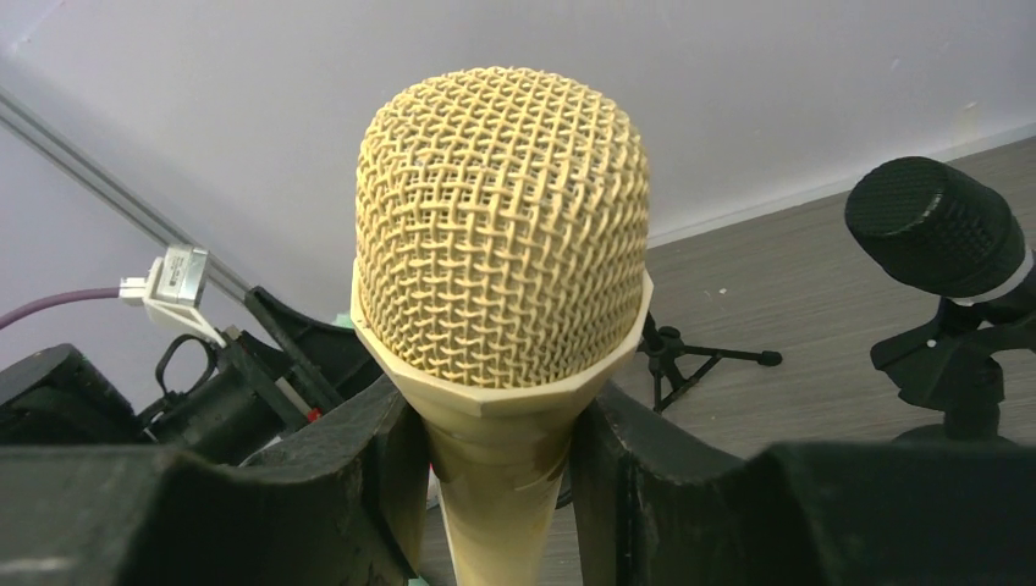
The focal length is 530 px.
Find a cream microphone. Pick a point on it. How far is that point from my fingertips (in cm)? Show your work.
Where the fingertips would meet: at (500, 364), depth ≈ 14.9 cm
Cream microphone: at (501, 283), depth ≈ 7.1 cm
Forward = object depth - fingertip depth = 7.1 - 14.9 = -7.8 cm
Right of the fingertips ≈ 0.2 cm
Down from the fingertips ≈ -2.0 cm
Distance = √(forward² + right² + down²) = √((-7.8)² + 0.2² + (-2.0)²) = 8.1 cm
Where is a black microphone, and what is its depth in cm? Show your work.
Pixel: (933, 225)
Edges: (925, 290), (974, 181)
Span in pixels = √((974 - 925)² + (290 - 181)²) = 120 px
True span ≈ 4.4 cm
Depth = focal length × true span / span in pixels = 530 × 4.4 / 120 = 19.4 cm
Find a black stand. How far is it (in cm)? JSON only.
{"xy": [663, 347], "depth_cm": 50.0}
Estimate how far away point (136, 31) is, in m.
0.62
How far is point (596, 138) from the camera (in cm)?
7.6
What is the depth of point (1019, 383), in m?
0.41
